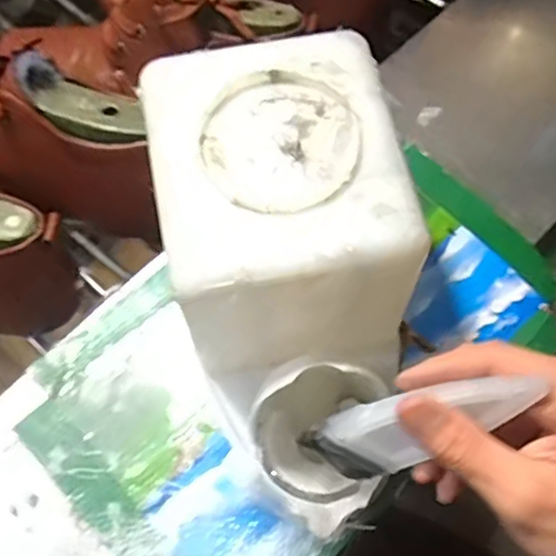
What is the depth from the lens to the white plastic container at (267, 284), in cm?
36.8
